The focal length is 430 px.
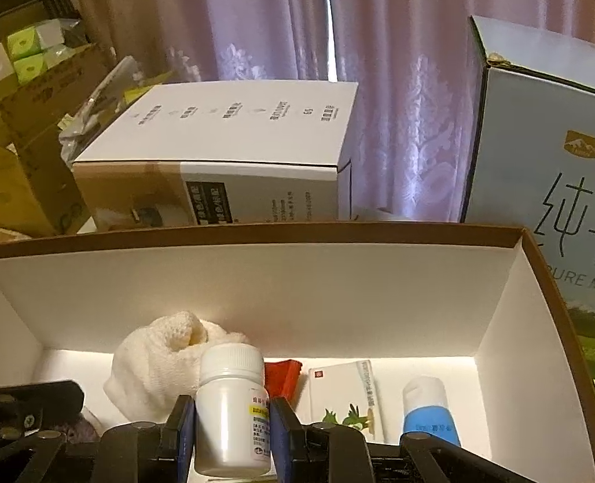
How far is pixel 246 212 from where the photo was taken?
0.868 ft

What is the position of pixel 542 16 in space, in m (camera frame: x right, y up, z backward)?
(0.625, 0.576, -0.847)

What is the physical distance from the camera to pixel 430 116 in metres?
1.18

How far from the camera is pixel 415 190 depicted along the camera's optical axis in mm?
1357

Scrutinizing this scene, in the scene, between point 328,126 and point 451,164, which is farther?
point 451,164

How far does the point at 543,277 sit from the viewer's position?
0.19 metres

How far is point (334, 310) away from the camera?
0.845ft

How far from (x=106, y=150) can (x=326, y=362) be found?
212 millimetres

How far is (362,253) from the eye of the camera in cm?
22.9

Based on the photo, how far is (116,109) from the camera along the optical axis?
85.4 cm

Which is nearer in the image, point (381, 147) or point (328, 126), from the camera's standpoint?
point (328, 126)

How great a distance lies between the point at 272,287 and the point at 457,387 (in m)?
0.15

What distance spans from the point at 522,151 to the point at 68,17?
1.76 metres

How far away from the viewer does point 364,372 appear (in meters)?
0.25

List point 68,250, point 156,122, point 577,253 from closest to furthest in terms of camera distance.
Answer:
point 577,253, point 68,250, point 156,122

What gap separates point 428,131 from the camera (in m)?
1.21

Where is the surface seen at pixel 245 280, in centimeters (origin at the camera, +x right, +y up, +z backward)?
(-3.0, -2.2, -24.4)

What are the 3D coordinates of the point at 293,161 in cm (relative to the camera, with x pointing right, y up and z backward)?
(-0.1, 4.5, -24.0)

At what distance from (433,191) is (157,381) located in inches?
49.11

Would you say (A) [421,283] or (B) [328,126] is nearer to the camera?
(A) [421,283]

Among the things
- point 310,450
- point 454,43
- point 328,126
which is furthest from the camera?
point 454,43

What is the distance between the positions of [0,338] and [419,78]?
1.16m

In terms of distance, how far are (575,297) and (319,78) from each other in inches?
43.99
